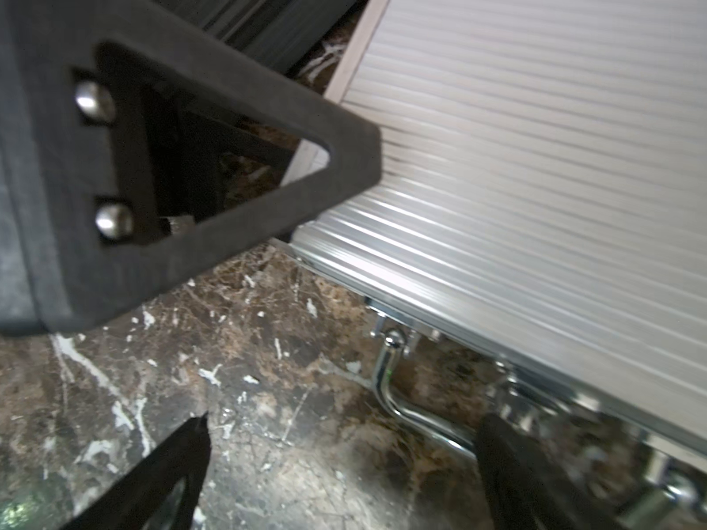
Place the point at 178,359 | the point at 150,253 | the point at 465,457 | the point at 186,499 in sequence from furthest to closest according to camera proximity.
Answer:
the point at 178,359 → the point at 465,457 → the point at 186,499 → the point at 150,253

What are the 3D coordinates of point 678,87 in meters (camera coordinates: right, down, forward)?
(0.092, -0.047, 0.088)

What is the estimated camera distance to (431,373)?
141mm

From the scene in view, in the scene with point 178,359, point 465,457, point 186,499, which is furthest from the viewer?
point 178,359

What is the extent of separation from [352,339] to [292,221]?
0.294 feet

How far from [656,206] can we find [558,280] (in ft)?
0.103

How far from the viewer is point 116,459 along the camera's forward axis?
0.162m

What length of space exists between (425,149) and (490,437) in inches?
3.31

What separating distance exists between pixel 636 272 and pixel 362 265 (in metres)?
0.071

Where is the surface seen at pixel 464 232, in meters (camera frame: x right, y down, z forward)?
(0.033, -0.009, 0.090)

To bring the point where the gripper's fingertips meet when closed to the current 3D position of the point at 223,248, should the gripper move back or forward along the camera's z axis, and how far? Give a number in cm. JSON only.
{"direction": "back", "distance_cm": 2.8}

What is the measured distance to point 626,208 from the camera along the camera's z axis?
8.3 centimetres

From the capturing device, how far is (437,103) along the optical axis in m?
0.101

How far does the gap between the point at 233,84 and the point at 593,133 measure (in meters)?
0.100

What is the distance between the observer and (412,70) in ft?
0.345

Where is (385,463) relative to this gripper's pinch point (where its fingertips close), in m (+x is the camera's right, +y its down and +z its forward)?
(0.018, 0.034, 0.041)

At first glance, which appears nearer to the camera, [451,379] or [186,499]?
[186,499]

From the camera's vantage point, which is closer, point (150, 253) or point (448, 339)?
point (150, 253)

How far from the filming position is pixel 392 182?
0.098 m

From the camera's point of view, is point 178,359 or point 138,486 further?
point 178,359

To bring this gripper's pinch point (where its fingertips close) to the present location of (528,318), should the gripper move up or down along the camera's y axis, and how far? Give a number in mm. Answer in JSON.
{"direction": "up", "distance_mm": 37}

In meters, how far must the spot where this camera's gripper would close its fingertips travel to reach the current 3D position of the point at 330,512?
0.069

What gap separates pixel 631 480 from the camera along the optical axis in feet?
0.393

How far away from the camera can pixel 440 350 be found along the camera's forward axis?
0.143m

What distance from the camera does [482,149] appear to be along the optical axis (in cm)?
9.4

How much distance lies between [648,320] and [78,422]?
0.269 meters

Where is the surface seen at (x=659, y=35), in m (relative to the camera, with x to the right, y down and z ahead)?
(0.091, -0.064, 0.092)
